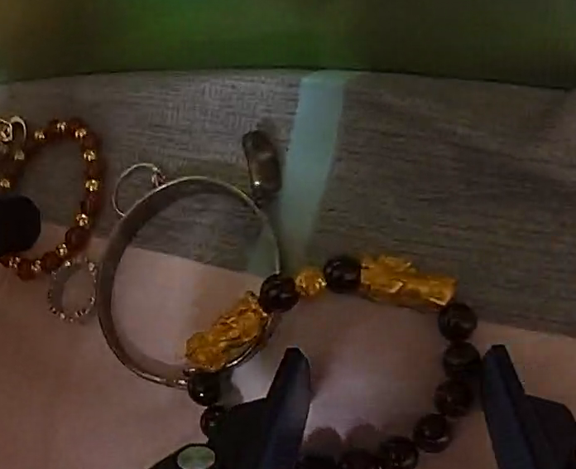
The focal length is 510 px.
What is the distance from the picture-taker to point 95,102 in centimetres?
18.5

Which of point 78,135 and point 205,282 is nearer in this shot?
point 205,282

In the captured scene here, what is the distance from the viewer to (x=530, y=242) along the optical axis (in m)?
0.126

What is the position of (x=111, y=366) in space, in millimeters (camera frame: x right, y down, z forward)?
(-55, 39, 146)

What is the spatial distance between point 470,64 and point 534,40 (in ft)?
0.072

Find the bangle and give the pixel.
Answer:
[191,273]

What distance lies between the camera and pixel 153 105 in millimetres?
175

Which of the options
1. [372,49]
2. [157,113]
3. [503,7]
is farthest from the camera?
[157,113]

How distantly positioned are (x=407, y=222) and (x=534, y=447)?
0.076m

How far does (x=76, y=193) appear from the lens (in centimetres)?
17.2

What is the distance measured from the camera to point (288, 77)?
0.160 meters

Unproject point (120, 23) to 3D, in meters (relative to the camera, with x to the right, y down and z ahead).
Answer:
(-0.060, -0.070, 0.157)

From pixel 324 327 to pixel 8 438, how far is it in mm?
118

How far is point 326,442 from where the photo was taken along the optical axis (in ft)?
0.403

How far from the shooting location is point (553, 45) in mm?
123

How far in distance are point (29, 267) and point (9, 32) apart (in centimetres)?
9.1

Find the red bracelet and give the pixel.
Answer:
(75, 199)

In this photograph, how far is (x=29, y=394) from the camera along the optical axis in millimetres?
150

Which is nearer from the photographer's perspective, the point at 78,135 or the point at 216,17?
the point at 216,17

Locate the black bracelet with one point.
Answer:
(406,356)
